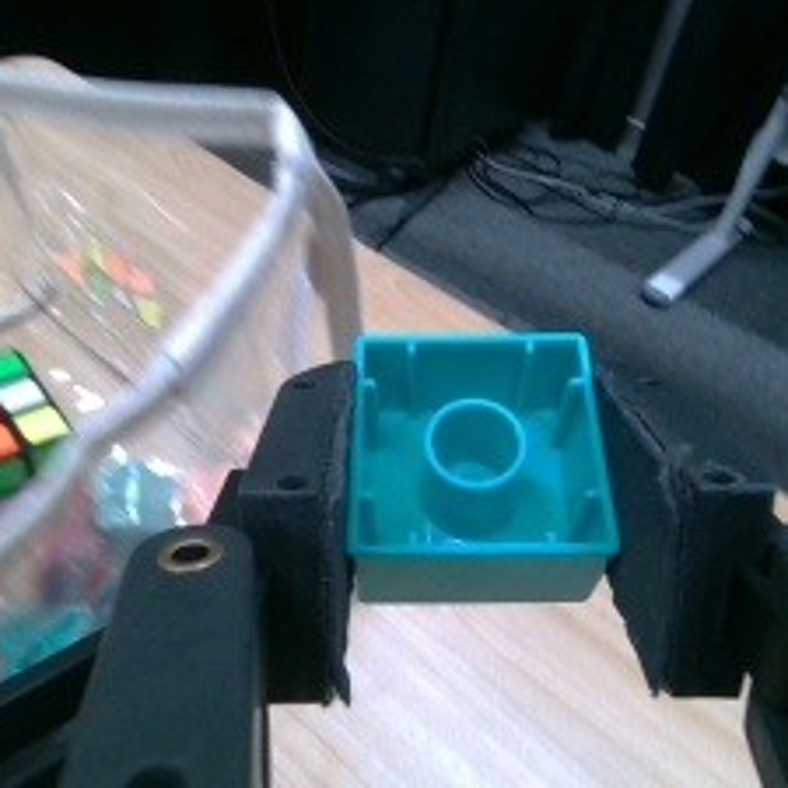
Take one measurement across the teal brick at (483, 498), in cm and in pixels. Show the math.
Actual span ≈ 3.2 cm
Edges: (483, 334), (483, 600)
Span in pixels = 600 − 334 = 266 px
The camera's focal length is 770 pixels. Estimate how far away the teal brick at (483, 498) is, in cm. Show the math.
Depth = focal length × actual span ÷ span in pixels = 770 × 3.2 ÷ 266 = 9.3 cm
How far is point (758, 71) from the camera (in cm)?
181.9
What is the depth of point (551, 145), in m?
2.133
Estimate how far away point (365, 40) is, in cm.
155.6
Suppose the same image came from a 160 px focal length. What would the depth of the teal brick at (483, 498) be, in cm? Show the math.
Depth = focal length × actual span ÷ span in pixels = 160 × 3.2 ÷ 266 = 1.9 cm
